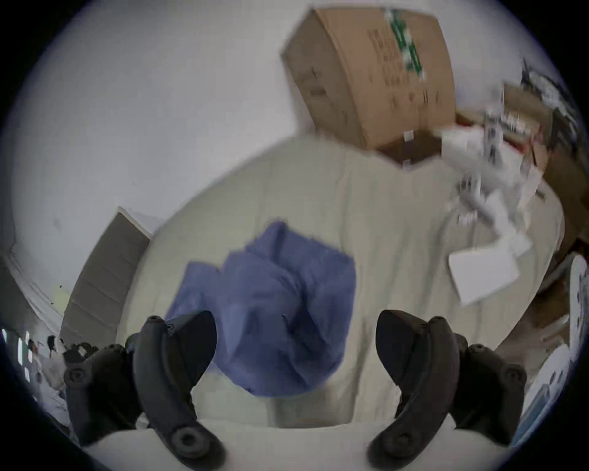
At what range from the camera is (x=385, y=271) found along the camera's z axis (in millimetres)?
265

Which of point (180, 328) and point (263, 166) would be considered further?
point (263, 166)

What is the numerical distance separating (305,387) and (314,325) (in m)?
0.10

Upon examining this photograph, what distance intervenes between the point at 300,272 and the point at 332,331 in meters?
0.13

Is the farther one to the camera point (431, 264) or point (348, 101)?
point (348, 101)

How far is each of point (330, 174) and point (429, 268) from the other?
387 millimetres

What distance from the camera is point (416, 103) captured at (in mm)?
384

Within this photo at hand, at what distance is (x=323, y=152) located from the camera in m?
0.63

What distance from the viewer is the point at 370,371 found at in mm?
179

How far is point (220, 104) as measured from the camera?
0.74m

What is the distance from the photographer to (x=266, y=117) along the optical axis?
856mm

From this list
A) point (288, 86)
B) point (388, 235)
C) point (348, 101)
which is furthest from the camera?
point (288, 86)

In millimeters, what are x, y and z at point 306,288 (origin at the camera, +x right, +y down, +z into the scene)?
(21, 96, 307)

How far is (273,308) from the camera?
0.30 meters

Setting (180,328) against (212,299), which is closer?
(180,328)

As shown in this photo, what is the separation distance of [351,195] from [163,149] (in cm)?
112.6

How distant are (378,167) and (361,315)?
0.40 m

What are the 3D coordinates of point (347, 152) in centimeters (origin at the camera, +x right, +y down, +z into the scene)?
(18.7, -29.6, 55.6)

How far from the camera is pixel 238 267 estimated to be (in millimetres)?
406

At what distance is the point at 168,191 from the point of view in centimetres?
98.9

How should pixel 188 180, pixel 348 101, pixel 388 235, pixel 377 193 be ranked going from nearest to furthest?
pixel 388 235 → pixel 377 193 → pixel 348 101 → pixel 188 180

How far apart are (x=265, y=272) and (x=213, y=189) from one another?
0.79 meters

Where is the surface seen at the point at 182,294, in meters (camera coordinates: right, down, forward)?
(-0.347, 0.181, 0.446)
